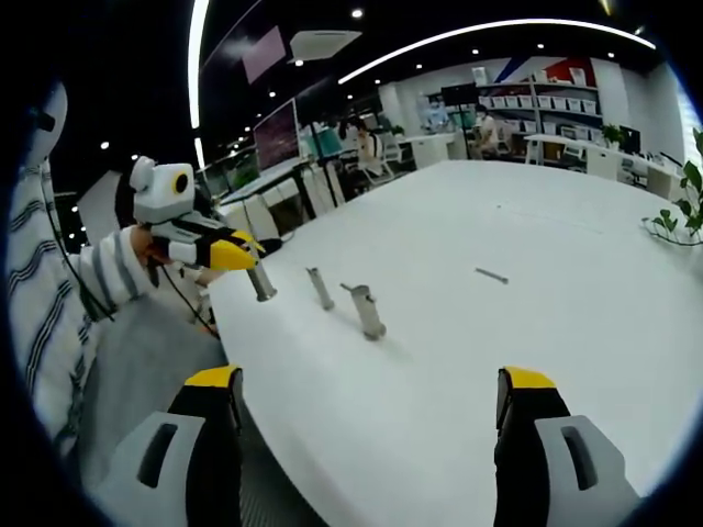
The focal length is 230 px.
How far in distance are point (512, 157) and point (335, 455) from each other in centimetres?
482.7

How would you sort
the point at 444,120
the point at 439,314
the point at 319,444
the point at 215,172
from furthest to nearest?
the point at 215,172, the point at 444,120, the point at 439,314, the point at 319,444

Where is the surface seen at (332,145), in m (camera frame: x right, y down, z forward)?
(-0.265, -1.088, 1.830)

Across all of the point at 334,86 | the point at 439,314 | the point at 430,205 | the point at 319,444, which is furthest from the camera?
the point at 334,86

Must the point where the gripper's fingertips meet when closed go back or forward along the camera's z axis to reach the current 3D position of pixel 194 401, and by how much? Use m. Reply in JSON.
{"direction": "back", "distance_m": 0.063}

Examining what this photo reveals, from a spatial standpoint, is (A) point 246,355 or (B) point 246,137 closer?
(A) point 246,355

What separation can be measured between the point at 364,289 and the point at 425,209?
38.9cm

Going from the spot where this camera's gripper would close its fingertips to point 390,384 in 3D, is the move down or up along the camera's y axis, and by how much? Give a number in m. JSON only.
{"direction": "down", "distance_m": 0.048}

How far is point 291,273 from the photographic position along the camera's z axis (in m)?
0.44

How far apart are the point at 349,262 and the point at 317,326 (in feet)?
0.50

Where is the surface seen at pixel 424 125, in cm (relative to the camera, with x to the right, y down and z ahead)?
(154.7, -358.7, 487.7)

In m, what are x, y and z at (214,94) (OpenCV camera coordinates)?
(-2.617, -3.090, 2.601)

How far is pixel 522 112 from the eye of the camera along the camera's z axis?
3085 mm

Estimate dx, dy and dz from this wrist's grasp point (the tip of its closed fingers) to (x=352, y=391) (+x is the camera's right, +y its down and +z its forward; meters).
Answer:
(-0.014, 0.057, 0.079)

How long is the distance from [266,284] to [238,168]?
556.2 cm

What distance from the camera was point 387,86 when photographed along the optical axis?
15.205 feet

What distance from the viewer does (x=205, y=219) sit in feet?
0.80

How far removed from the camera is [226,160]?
4274 mm

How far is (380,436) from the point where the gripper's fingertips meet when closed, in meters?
0.09

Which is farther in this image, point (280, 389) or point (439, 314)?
point (439, 314)

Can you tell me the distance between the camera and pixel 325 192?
2.15 metres

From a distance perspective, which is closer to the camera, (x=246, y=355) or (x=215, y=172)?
(x=246, y=355)

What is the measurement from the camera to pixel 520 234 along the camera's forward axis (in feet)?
1.14

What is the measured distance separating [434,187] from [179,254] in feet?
2.30

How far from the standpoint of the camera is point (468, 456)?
121 mm

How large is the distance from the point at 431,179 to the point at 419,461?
834mm

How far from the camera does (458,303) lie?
26.3 centimetres
